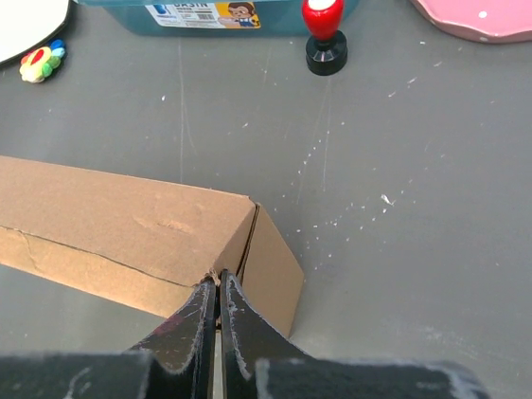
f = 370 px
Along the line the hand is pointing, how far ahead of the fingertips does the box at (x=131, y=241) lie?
18 mm
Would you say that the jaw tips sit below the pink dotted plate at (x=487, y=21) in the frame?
yes
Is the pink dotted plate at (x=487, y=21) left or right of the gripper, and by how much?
right: 237 mm
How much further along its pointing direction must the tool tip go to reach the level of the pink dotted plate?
276 mm
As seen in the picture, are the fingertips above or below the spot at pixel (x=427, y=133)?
below
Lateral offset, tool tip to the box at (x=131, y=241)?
left: 38 mm
